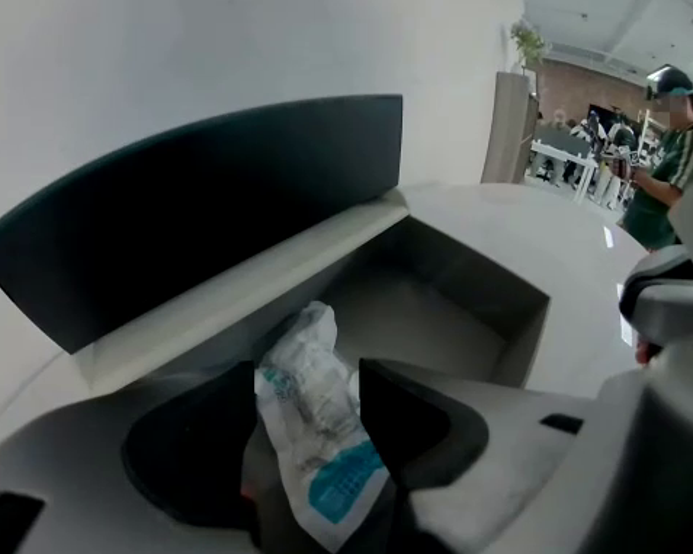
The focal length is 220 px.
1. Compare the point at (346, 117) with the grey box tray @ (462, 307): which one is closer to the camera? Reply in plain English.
Looking at the point at (346, 117) and the grey box tray @ (462, 307), the camera sits closer to the point at (346, 117).
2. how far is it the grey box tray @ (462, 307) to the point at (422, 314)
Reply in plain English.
As the crow flies, the grey box tray @ (462, 307) to the point at (422, 314) is 0.037 m.
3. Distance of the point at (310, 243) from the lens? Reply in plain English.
The distance between the lens and the point at (310, 243) is 0.131 m.
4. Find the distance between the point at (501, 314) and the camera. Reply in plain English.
The point at (501, 314) has a depth from the camera of 0.153 m.
